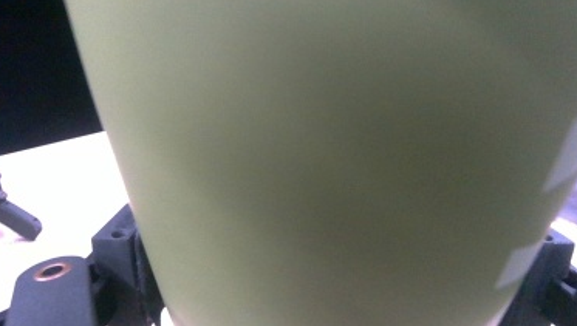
**I'd like the distance from the camera to point (119, 204).**
Roughly 366 millimetres

**I'd like the distance from the camera to point (256, 102).**
Roughly 38 millimetres

**I'd like the distance from the camera to point (441, 206).**
Roughly 42 millimetres

**I'd like the distance from the camera to point (166, 181).**
Roughly 48 millimetres

**I'd like the distance from the camera to point (402, 235).**
Roughly 44 millimetres

